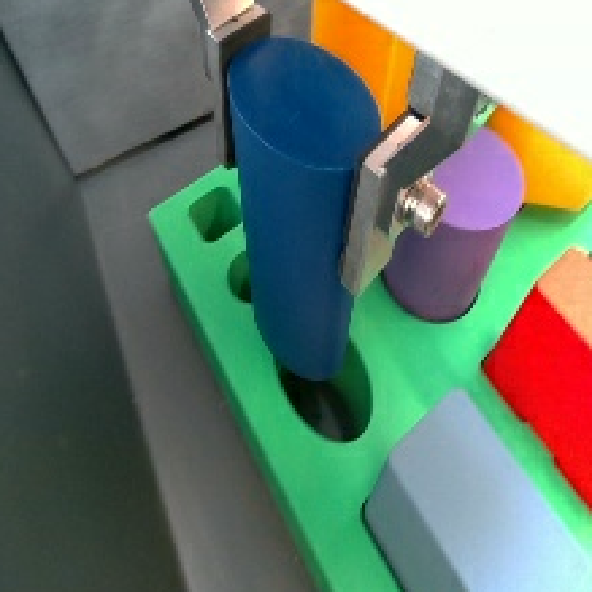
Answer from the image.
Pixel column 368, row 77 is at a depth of 19.2 cm.
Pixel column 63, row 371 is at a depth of 18.9 cm.
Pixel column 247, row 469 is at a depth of 22.8 cm.
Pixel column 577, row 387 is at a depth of 16.1 cm.
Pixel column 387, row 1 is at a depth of 7.8 cm.
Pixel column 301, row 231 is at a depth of 13.4 cm.
